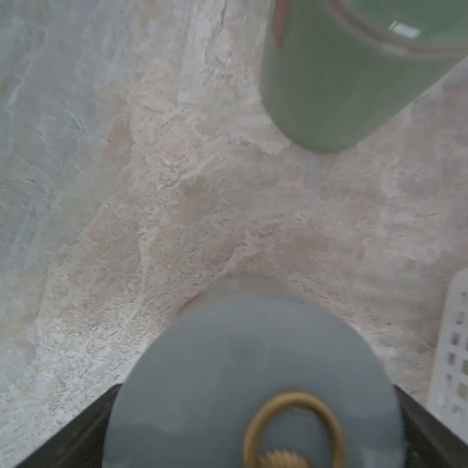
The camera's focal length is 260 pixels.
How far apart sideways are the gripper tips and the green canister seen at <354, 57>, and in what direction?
Right 0.029 meters

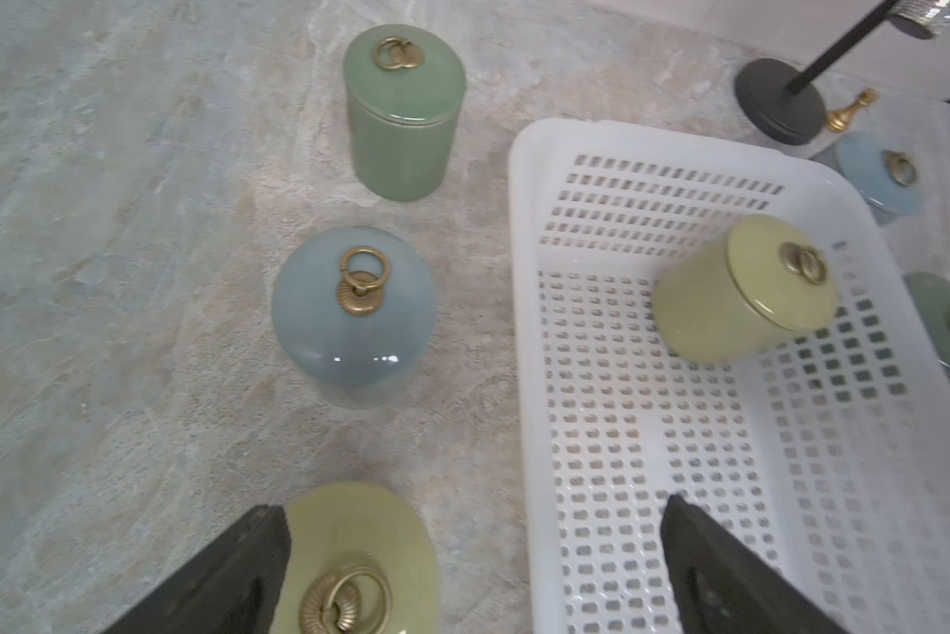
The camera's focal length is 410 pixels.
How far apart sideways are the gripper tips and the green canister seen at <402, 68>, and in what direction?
Left 0.048 meters

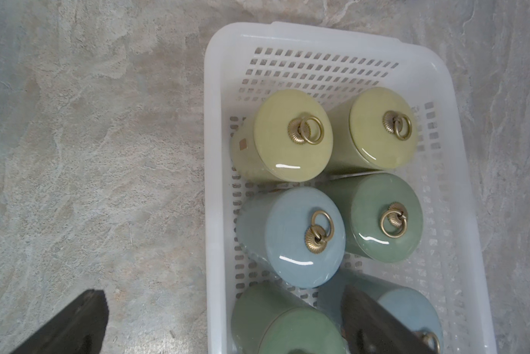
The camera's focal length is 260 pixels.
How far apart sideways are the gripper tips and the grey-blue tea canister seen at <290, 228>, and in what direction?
Right 0.052 meters

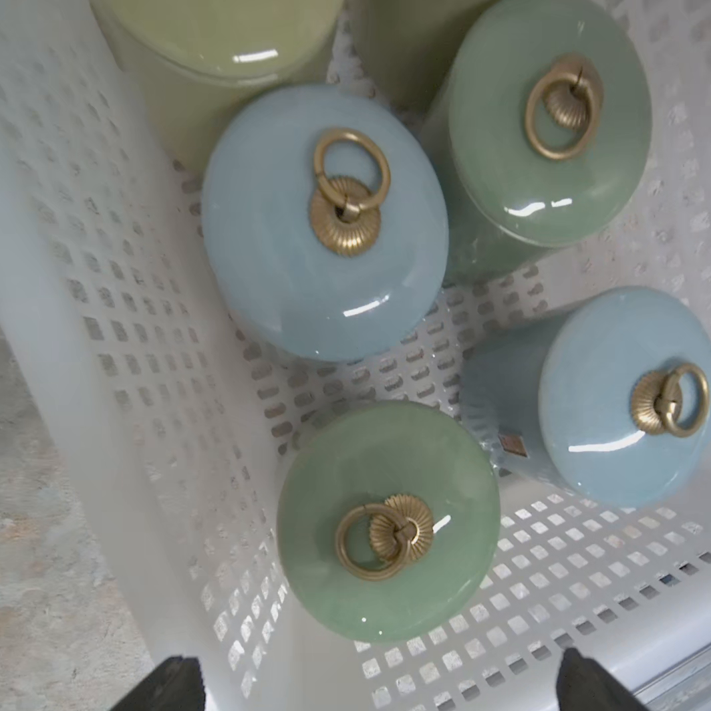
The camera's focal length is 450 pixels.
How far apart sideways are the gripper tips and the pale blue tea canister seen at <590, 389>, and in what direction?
Right 0.077 meters

